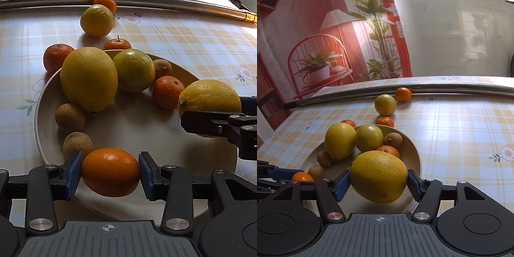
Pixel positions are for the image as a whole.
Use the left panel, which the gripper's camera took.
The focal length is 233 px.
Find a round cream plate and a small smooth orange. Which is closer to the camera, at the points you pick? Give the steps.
Round cream plate: pixel (48, 105), depth: about 20.5 cm
Small smooth orange: pixel (109, 171), depth: about 12.6 cm
Compare the depths: 12.6 < 20.5
Answer: small smooth orange
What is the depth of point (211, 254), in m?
0.045
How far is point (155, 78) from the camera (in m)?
0.255
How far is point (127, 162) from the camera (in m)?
0.130
